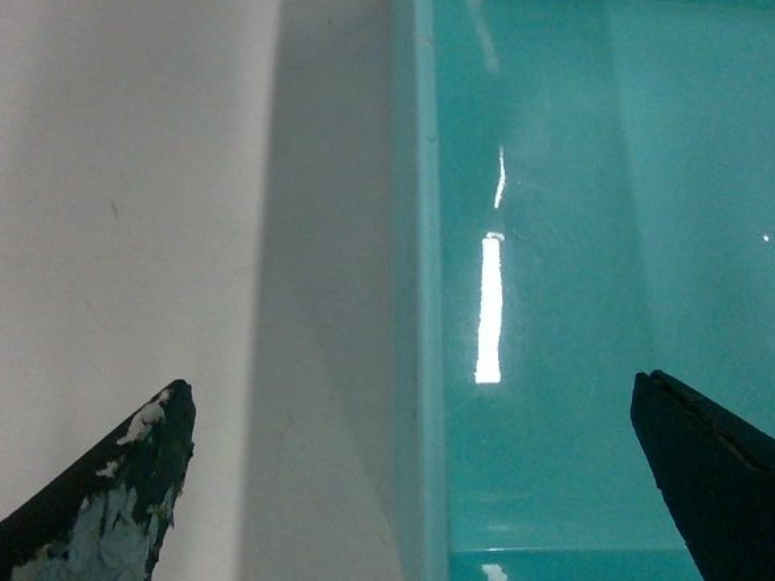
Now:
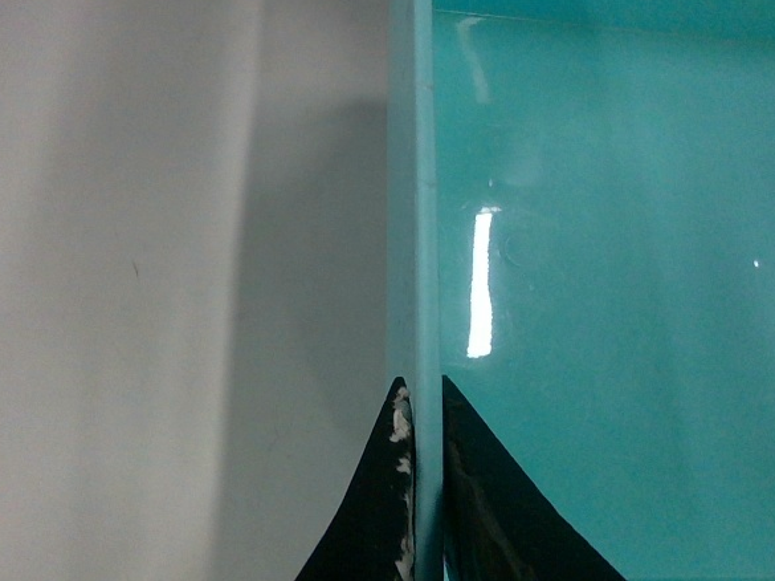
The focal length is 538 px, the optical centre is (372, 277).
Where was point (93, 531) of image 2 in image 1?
hidden
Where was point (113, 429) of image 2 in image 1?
[96, 394]
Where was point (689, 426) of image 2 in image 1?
out of view
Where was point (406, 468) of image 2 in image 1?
on the gripper
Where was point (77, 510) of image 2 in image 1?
hidden
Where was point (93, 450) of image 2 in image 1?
[70, 420]
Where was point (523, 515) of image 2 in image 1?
on the gripper
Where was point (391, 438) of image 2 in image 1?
on the gripper
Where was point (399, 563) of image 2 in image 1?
on the gripper
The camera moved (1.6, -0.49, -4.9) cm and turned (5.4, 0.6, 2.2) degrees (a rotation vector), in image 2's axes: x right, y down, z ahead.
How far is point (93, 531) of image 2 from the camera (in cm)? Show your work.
In image 1: hidden, so can't triangulate
Depth ≈ 19.3 cm
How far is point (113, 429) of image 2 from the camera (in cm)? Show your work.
In image 1: (96, 394)
Lens distortion: small
Corrected for the turn = (96, 394) rotated by (-5.4, -0.6, -2.2) degrees = (87, 460)
Disparity in y = 460 − 429 = 31 px
Pixels from centre = 460 − 277 = 183 px
Depth = (focal length × move down − pixels from centre × move ahead) ÷ disparity = (538 × (-0.49) − 183 × (-4.9)) ÷ 31 = (-263.62 − (-896.7)) ÷ 31 = 633.08 ÷ 31 = 20.4 cm
